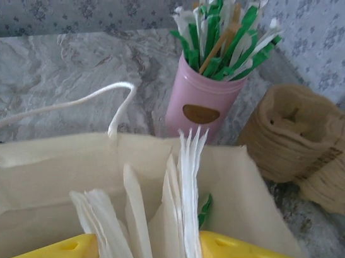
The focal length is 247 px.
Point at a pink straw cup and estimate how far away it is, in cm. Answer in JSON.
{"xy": [203, 104], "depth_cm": 36.5}
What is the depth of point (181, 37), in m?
0.304
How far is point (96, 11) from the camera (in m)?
0.626
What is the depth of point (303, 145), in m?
0.313
